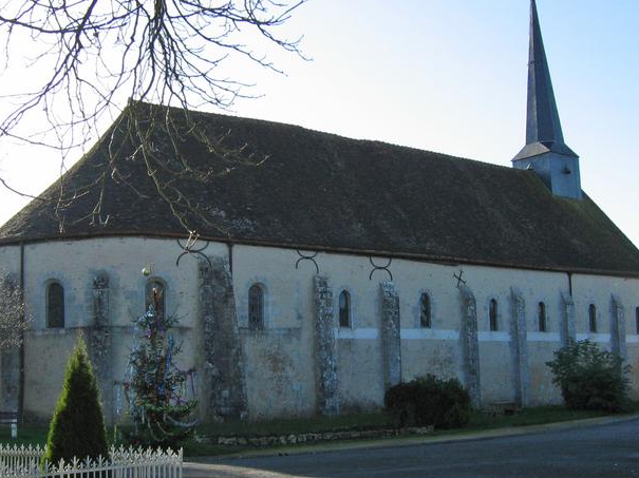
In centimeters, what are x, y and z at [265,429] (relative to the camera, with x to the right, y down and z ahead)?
(-146, 518, 2565)

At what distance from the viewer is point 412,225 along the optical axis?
35.5 metres

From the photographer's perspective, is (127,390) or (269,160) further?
(269,160)

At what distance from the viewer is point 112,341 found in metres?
27.7

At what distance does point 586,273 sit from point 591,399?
7.65m

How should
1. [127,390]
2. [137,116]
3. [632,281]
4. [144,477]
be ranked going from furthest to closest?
[632,281] → [127,390] → [144,477] → [137,116]

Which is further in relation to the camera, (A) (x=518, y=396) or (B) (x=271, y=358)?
(A) (x=518, y=396)

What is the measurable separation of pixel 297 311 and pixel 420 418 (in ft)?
17.4

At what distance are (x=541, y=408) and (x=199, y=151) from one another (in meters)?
16.6

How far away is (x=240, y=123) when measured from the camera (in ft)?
113

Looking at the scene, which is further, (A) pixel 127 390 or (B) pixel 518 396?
(B) pixel 518 396

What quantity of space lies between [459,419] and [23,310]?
13.6 m

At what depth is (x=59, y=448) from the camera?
38.1 feet

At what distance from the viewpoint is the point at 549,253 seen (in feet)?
130

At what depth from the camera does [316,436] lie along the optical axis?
25.6m

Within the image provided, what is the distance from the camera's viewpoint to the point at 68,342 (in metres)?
28.0

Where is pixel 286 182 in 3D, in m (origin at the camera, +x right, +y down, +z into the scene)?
(-1.15, -2.01, 33.21)

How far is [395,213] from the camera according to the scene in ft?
116

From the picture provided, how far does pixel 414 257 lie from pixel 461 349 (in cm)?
426

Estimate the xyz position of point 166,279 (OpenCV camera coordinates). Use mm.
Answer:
(-4605, 1206, 28453)

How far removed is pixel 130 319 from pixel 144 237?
2.45 meters

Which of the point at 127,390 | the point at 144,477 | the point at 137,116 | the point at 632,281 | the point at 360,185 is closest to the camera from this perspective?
the point at 137,116

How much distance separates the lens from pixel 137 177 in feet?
95.5
